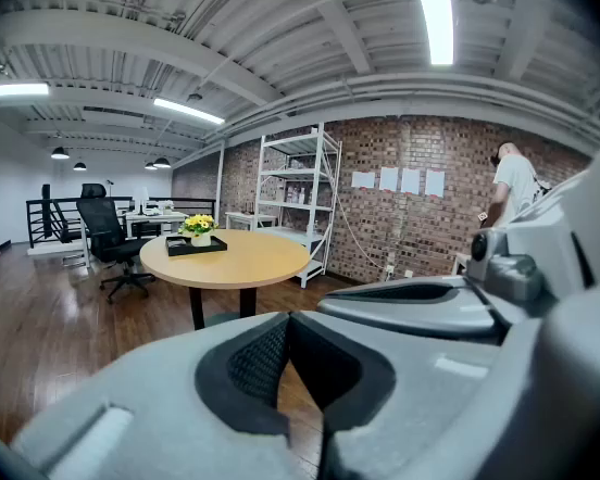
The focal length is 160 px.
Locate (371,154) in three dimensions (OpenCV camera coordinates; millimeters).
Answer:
(973, -1146, 1979)

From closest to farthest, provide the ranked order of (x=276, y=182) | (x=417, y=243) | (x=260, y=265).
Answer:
(x=260, y=265) → (x=417, y=243) → (x=276, y=182)

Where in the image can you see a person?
[513,182]

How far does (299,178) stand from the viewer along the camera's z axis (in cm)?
258.7

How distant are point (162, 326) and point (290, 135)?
328.1cm

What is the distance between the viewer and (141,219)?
144.7 centimetres

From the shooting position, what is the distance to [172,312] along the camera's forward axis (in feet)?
4.068

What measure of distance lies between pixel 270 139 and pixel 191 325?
3.310 metres

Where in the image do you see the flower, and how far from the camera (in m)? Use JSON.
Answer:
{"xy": [200, 224], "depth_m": 0.775}

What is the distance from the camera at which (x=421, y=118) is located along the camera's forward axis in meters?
1.535

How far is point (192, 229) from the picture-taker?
0.783 m

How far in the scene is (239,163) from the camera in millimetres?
3524

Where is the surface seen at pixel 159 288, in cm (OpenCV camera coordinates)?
(-164.1, 58.5, 151.2)

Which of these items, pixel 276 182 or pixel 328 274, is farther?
pixel 276 182

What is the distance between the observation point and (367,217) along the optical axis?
2126 mm

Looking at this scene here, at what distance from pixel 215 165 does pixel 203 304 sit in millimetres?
4135

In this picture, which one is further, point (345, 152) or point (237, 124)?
point (237, 124)

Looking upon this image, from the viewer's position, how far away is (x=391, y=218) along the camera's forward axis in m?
1.955

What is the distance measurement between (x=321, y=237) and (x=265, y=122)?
2.702 meters
